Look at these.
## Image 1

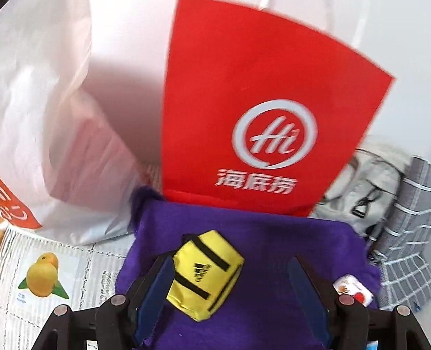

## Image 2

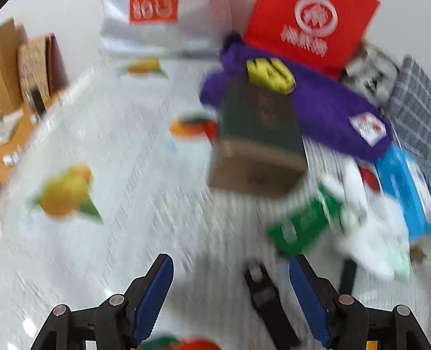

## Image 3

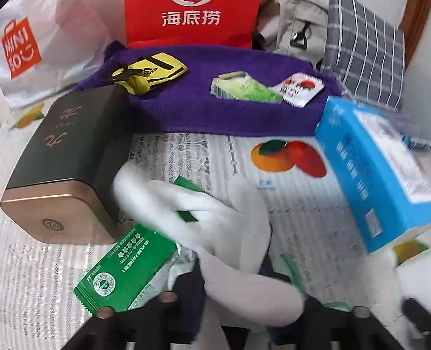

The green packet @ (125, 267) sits 12.2 cm from the camera.
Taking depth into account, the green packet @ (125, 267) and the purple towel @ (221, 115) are 15.8 cm apart.
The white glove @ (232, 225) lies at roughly 13.4 cm from the camera.
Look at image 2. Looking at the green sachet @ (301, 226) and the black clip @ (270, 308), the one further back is the green sachet.
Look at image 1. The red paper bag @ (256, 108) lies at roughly 18.6 cm from the camera.
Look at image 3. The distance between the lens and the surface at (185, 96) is 25.6 cm.
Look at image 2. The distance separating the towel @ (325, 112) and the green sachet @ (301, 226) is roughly 25.0 cm.
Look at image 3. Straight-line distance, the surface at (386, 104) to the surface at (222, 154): 43.4 cm.
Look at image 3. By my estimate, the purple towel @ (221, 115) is 20.3 cm from the camera.
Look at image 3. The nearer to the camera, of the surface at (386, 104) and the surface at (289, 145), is the surface at (289, 145).
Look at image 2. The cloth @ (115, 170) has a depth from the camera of 19.5 cm.
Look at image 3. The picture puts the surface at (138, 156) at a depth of 19.2 cm.
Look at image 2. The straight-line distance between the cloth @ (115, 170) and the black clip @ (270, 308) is 19.1 cm.
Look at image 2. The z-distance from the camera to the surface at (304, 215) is 20.1 cm.
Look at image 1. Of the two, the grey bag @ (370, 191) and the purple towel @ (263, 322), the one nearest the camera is the purple towel.
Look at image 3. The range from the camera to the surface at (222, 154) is 20.0 cm.
